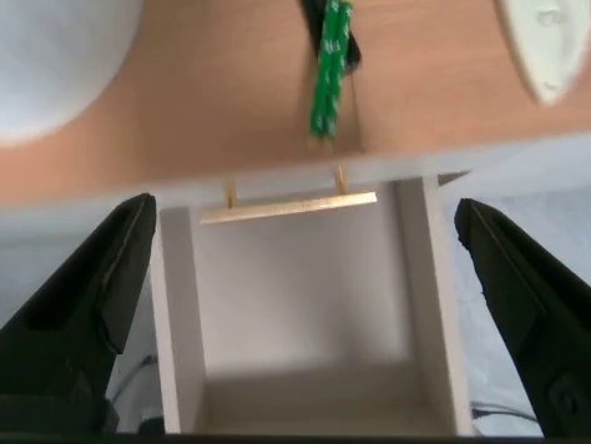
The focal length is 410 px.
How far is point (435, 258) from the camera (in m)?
0.440
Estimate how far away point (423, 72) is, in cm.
20.3
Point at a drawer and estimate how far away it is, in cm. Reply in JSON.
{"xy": [307, 302], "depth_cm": 60.3}
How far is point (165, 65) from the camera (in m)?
0.212
